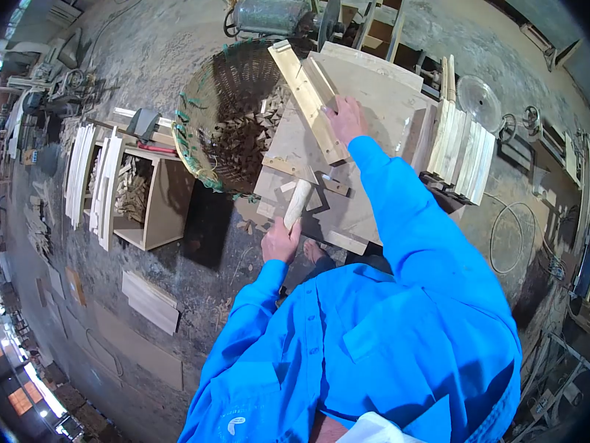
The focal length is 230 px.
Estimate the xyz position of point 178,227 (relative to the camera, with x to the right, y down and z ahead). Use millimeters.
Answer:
(-771, 37, 1368)

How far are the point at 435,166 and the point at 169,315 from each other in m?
2.18

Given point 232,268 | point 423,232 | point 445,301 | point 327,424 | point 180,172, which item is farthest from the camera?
point 232,268

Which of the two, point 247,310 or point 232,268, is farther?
point 232,268

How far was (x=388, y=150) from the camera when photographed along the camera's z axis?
1.875 feet

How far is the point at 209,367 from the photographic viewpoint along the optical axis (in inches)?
12.19

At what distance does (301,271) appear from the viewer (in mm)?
1486

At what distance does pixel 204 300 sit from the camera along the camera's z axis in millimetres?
1658

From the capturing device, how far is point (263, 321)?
0.43 metres

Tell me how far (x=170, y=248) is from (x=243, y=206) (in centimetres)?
73.4

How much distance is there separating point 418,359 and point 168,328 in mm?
2238

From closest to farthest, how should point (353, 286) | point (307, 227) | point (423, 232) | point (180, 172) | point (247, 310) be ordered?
1. point (423, 232)
2. point (353, 286)
3. point (247, 310)
4. point (307, 227)
5. point (180, 172)

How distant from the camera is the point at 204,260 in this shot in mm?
1593

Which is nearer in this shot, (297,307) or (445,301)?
(445,301)

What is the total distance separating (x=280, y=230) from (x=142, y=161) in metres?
1.44

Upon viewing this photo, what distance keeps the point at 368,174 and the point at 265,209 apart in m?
0.32

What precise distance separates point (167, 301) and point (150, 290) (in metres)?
0.21

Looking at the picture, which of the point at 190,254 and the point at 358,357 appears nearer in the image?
the point at 358,357

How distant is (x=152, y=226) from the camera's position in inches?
42.98

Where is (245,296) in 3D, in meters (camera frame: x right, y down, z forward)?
(-0.109, 0.165, 0.474)

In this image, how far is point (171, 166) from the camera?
3.736 ft

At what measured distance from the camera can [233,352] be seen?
34.2 centimetres

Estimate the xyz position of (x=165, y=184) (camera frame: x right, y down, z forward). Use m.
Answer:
(-0.725, -0.212, 1.118)
